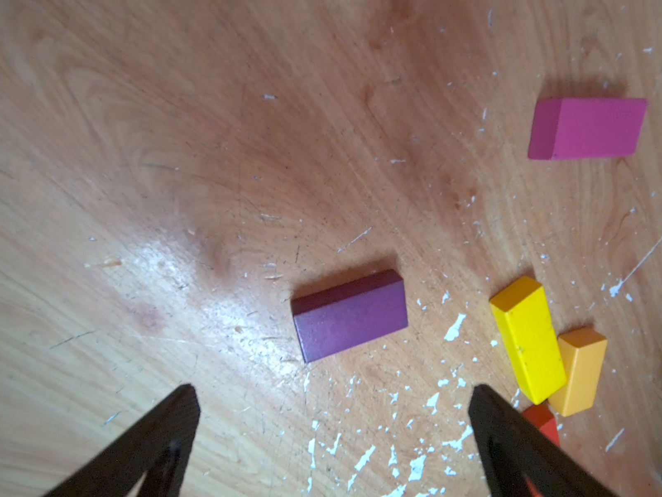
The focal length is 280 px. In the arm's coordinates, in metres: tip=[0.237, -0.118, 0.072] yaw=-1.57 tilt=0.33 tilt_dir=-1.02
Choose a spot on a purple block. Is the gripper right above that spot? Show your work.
Purple block: at (351, 316)
Going straight down, the gripper lands at: (307, 325)
Gap right in the picture ≈ 0.022 m
Gap up in the picture ≈ 0.001 m
Picture right, in the arm's axes = (cos(yaw), sin(yaw)) = (cos(-1.57), sin(-1.57)) = (0.001, -1.000)
Picture up, in the arm's axes = (-sin(yaw), cos(yaw)) = (1.000, 0.001)
Move = gap right × picture right + gap up × picture up = 0.022 × (0.001, -1.000) + 0.001 × (1.000, 0.001) = (0.001, -0.022) m
Target = tip + move = (0.237, -0.118) + (0.001, -0.022) = (0.238, -0.140) m
Length of the move = √(0.001² + (-0.022)²) = 0.022 m
Lined up (within 0.02 m)? 0.022 ≥ 0.02, so no
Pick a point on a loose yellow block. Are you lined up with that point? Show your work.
Loose yellow block: at (527, 339)
Going straight down, the gripper lands at: (307, 325)
Gap right in the picture ≈ 0.141 m
Gap up in the picture ≈ -0.034 m
Picture right, in the arm's axes = (cos(yaw), sin(yaw)) = (cos(-1.57), sin(-1.57)) = (0.001, -1.000)
Picture up, in the arm's axes = (-sin(yaw), cos(yaw)) = (1.000, 0.001)
Move = gap right × picture right + gap up × picture up = 0.141 × (0.001, -1.000) + (-0.034) × (1.000, 0.001) = (-0.034, -0.141) m
Target = tip + move = (0.237, -0.118) + (-0.034, -0.141) = (0.203, -0.259) m
Length of the move = √((-0.034)² + (-0.141)²) = 0.145 m
Lined up (within 0.02 m)? 0.145 ≥ 0.02, so no
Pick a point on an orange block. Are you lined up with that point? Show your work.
Orange block: at (579, 373)
Going straight down, the gripper lands at: (307, 325)
Gap right in the picture ≈ 0.197 m
Gap up in the picture ≈ -0.071 m
Picture right, in the arm's axes = (cos(yaw), sin(yaw)) = (cos(-1.57), sin(-1.57)) = (0.001, -1.000)
Picture up, in the arm's axes = (-sin(yaw), cos(yaw)) = (1.000, 0.001)
Move = gap right × picture right + gap up × picture up = 0.197 × (0.001, -1.000) + (-0.071) × (1.000, 0.001) = (-0.071, -0.197) m
Target = tip + move = (0.237, -0.118) + (-0.071, -0.197) = (0.166, -0.315) m
Length of the move = √((-0.071)² + (-0.197)²) = 0.209 m
Lined up (within 0.02 m)? 0.209 ≥ 0.02, so no
